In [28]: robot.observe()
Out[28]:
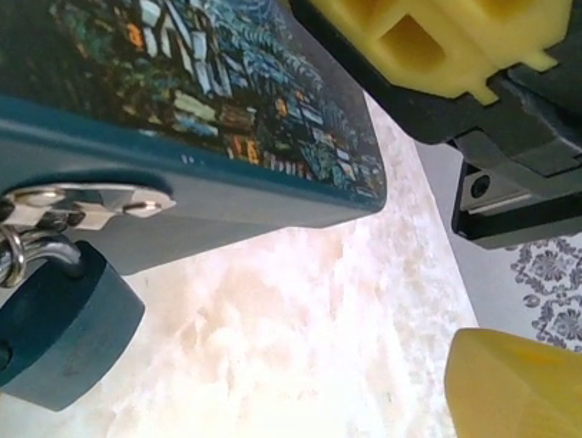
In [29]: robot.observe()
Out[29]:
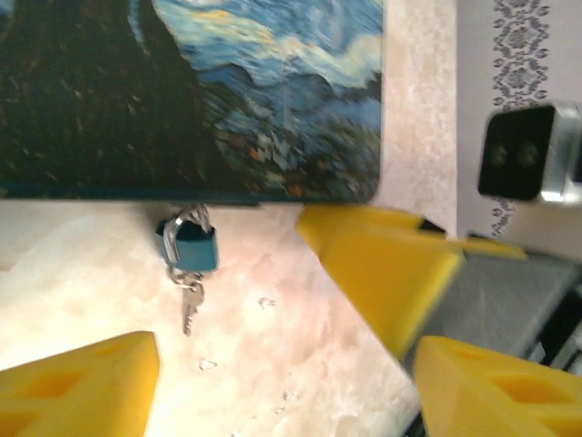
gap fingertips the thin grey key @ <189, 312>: 4.0 inches
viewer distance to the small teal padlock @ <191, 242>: 6.1 inches
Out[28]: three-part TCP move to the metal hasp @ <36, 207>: left 0.8 inches, then up 1.6 inches, then back 0.7 inches
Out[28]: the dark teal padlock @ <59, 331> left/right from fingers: left 0.9 inches
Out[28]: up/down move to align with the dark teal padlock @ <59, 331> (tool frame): up 0.6 inches
